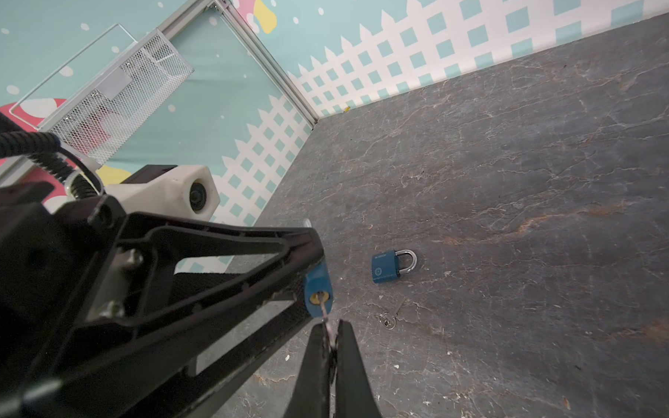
estimated depth of the point at <85, 111> ... 40.5 centimetres
the point at <501, 301> range from camera ... 25.1 centimetres
the point at <358, 48> depth estimate ... 58.6 centimetres
nearer to lens (the point at <345, 288> / the point at <437, 389>) ... the point at <437, 389>
the point at <345, 288> to the point at <85, 111> dist ... 50.7 centimetres
closer to viewer the point at <163, 39> vs the point at <64, 293> ... the point at <64, 293>
Euclidean the point at <358, 48>–the point at <501, 301> ... 56.9 centimetres
